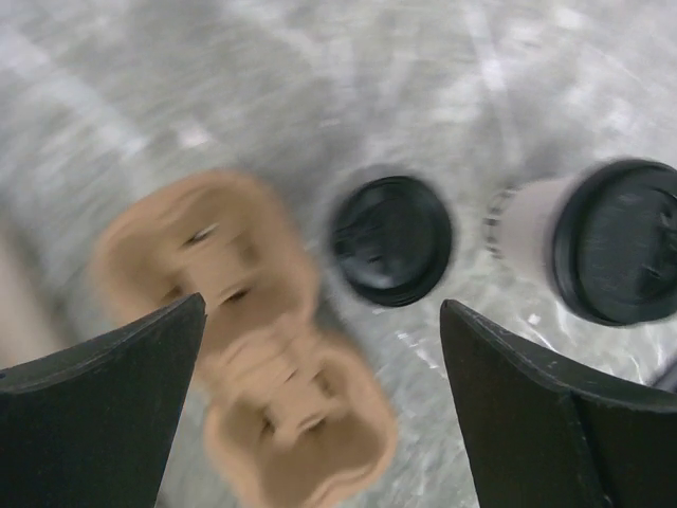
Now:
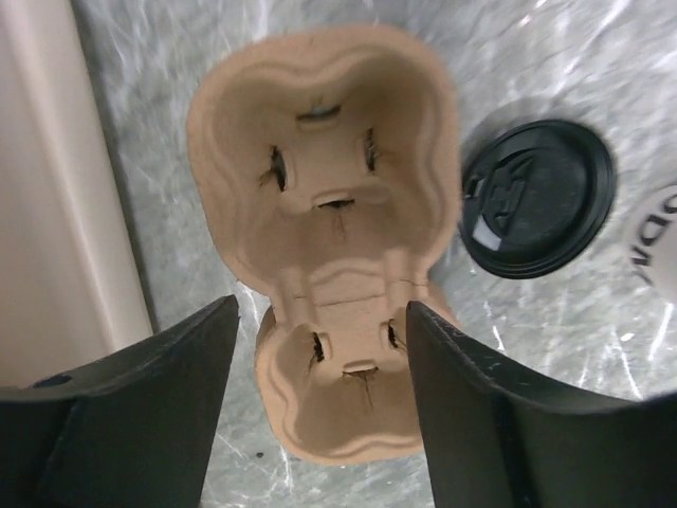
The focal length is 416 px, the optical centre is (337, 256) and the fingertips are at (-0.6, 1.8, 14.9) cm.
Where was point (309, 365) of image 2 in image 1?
[260, 436]
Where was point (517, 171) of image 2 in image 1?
[372, 224]
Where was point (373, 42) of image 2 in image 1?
[199, 185]
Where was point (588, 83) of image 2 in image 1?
[398, 145]
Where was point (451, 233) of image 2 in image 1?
[312, 289]
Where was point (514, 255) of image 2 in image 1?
[404, 286]
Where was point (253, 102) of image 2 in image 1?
[136, 248]
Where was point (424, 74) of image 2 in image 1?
[241, 193]
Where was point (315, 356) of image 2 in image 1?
[268, 426]
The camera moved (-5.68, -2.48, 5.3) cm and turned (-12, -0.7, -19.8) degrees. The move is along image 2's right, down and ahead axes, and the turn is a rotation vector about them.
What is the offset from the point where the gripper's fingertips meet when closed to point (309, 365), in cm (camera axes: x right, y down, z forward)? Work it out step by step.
Match in image 1: (260, 436)
Lens distortion: small
Without the rotation = (260, 436) rotated by (12, 0.7, 19.8) degrees = (231, 308)
Parallax in x = 231 - 309 = -78 px
Pixels from centre = 231 - 337 = -106 px
Depth = (focal length · move right - pixels from centre · move ahead) / parallax = (416 · (-5.68) - (-106) · 5.3) / (-78) = (-2362.88 - (-561.8)) / (-78) = -1801.08 / (-78) = 23.1 cm
Right of the camera = (x - centre x) · depth / focal length = (309 - 337) · 23.1 / 416 = -1.6 cm
Down from the camera = (y - centre y) · depth / focal length = (365 - 256) · 23.1 / 416 = 6.1 cm
Offset = (right, down, depth) - fingertips = (-1.6, 6.1, 23.1) - (-0.6, 1.8, 14.9) = (-1.0, 4.3, 8.2) cm
Is that point where the fingertips would close? no
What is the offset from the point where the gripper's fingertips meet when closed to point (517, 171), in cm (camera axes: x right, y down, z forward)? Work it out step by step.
Match in image 1: (372, 224)
Lens distortion: small
Without the rotation = (372, 224) rotated by (12, 0.7, 19.8) degrees = (403, 151)
Parallax in x = 403 - 517 = -114 px
Pixels from centre = 403 - 337 = 66 px
Depth = (focal length · move right - pixels from centre · move ahead) / parallax = (416 · (-5.68) - 66 · 5.3) / (-114) = (-2362.88 - 349.8) / (-114) = -2712.68 / (-114) = 23.8 cm
Right of the camera = (x - centre x) · depth / focal length = (517 - 337) · 23.8 / 416 = 10.3 cm
Down from the camera = (y - centre y) · depth / focal length = (171 - 256) · 23.8 / 416 = -4.9 cm
Offset = (right, down, depth) - fingertips = (10.3, -4.9, 23.8) - (-0.6, 1.8, 14.9) = (10.9, -6.7, 8.9) cm
Is that point where the fingertips would close? no
